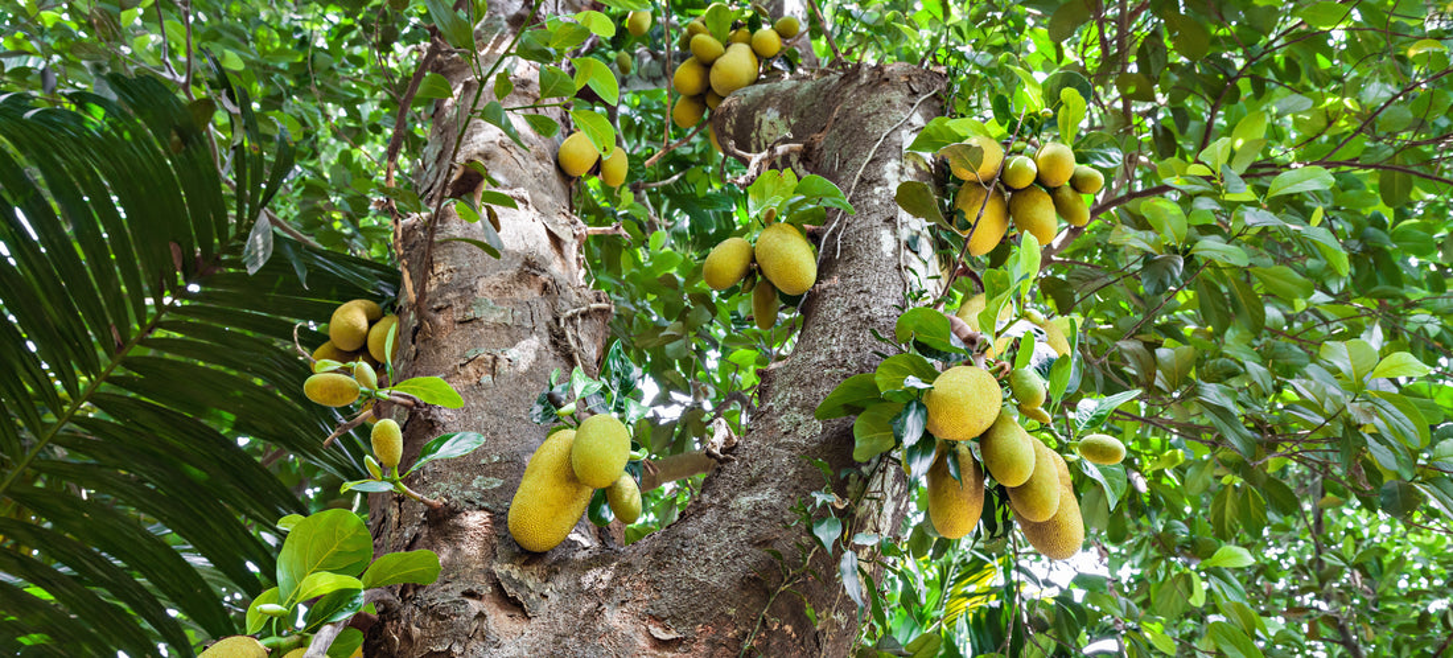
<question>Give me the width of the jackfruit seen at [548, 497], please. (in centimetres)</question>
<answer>20.5 centimetres.</answer>
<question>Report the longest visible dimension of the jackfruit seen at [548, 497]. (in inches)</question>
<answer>13.6 inches.</answer>
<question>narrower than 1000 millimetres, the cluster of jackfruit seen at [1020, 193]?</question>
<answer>Yes.</answer>
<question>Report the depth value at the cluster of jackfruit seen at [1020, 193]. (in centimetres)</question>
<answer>383.2 centimetres.</answer>
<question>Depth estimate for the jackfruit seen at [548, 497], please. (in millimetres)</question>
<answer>2965 millimetres.</answer>
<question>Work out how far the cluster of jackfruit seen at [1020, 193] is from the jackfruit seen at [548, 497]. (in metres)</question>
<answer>2.003 metres.</answer>
